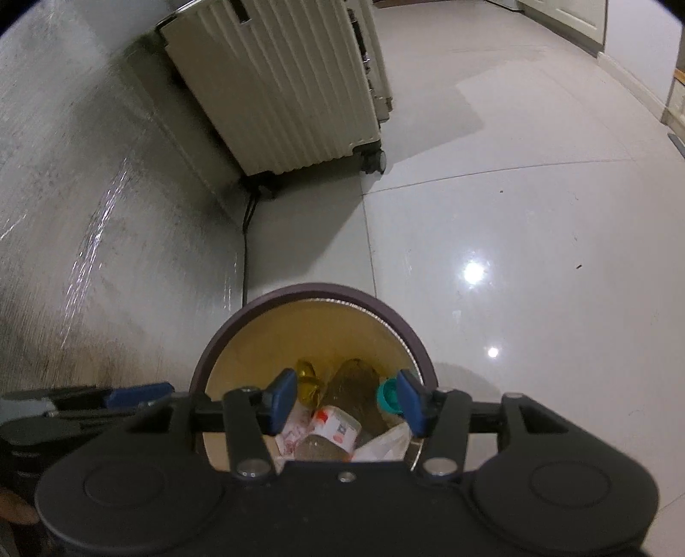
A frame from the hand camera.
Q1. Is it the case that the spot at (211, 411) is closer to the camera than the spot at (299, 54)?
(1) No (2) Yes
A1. (2) Yes

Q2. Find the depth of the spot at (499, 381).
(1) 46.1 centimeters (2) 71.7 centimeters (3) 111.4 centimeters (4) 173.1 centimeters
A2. (1) 46.1 centimeters

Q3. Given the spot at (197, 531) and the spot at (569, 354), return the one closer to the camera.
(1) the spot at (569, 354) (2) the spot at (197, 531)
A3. (2) the spot at (197, 531)

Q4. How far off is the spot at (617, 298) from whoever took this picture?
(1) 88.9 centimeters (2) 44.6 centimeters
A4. (2) 44.6 centimeters

